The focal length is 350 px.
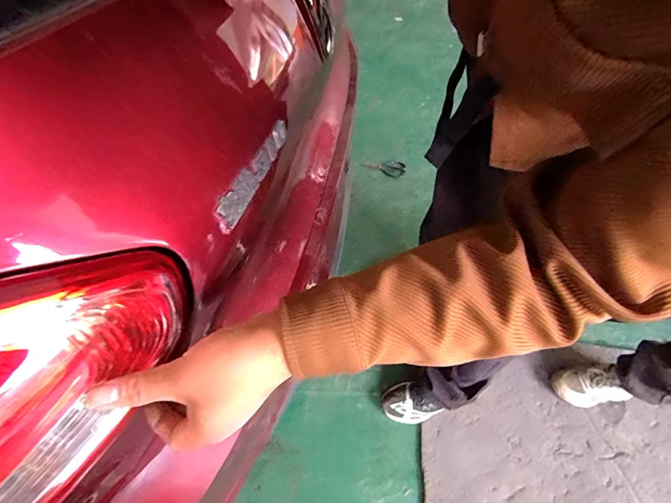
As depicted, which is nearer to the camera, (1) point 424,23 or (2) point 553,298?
(2) point 553,298

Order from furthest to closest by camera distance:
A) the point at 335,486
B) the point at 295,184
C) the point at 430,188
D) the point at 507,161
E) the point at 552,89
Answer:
1. the point at 430,188
2. the point at 335,486
3. the point at 295,184
4. the point at 507,161
5. the point at 552,89

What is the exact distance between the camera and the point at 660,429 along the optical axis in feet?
3.485

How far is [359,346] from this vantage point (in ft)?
0.840

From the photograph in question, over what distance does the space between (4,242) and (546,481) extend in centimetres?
127.8

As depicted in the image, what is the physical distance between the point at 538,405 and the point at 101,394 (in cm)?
121.6

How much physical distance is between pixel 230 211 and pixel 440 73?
2232 mm

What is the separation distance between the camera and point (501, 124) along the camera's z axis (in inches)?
20.53

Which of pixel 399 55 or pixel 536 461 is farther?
pixel 399 55

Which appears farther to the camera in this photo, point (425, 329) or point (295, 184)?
point (295, 184)

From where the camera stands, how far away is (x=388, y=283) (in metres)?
0.274

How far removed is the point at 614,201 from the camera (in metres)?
0.222

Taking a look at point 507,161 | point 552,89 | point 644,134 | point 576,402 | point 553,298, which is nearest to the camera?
point 644,134

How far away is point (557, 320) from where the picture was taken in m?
0.261

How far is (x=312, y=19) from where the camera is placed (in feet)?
1.654

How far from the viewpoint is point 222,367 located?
0.250 m

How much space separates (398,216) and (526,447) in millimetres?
896

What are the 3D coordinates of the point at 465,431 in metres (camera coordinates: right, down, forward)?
(0.386, 0.536, 1.035)

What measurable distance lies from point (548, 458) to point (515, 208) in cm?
105.1

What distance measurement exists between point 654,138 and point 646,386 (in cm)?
116.6

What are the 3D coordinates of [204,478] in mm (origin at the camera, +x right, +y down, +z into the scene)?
(-164, 283, 435)

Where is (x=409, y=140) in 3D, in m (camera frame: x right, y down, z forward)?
(0.360, -0.539, 1.686)

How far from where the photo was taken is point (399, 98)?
2.039 m
